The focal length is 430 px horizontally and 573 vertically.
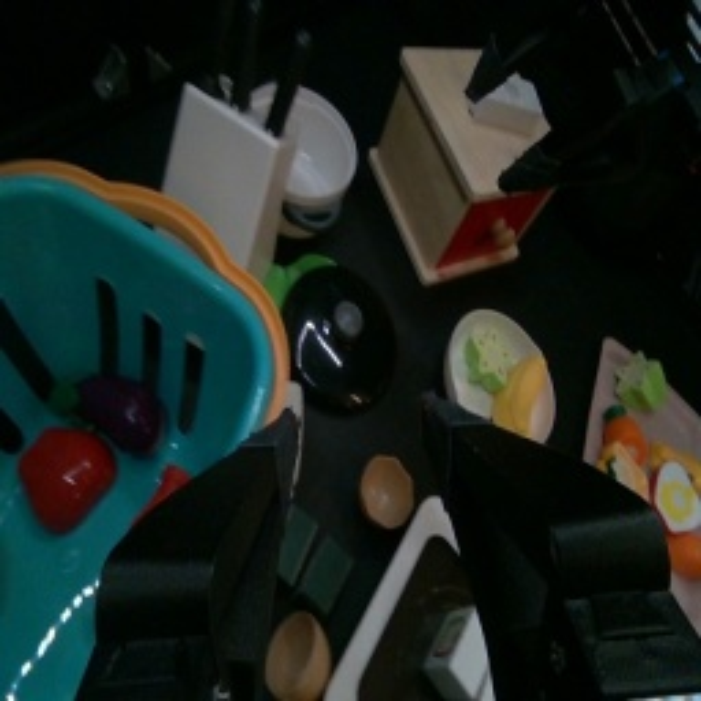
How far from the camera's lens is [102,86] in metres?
0.397

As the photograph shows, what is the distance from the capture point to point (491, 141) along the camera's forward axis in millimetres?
419

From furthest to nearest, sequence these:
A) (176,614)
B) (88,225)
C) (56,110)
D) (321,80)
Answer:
(321,80) → (56,110) → (88,225) → (176,614)

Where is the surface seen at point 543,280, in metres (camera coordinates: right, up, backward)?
(0.233, 0.067, -0.519)

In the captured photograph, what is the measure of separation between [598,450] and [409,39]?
486 mm

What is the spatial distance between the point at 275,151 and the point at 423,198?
199 mm

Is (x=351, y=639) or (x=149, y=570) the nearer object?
(x=149, y=570)

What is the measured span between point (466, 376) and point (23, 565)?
0.355 meters

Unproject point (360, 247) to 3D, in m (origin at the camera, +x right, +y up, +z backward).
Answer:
(0.009, 0.083, -0.450)

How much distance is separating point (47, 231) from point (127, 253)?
43mm

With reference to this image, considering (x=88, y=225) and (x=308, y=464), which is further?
(x=308, y=464)

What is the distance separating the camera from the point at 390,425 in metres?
0.382

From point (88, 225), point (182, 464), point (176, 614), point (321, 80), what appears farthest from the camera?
point (321, 80)

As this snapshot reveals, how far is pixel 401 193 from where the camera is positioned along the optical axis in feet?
1.549

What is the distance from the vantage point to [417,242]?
1.515ft

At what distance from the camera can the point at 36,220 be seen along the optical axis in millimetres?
230

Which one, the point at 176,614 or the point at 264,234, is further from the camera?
the point at 264,234

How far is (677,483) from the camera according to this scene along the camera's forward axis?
1.406ft

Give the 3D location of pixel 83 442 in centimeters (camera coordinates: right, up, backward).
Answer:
(-17.1, -4.2, -27.1)

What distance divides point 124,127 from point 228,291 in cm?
27.3

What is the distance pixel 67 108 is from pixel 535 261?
511 millimetres

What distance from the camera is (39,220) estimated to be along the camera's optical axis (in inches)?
9.08

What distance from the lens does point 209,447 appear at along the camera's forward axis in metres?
0.293
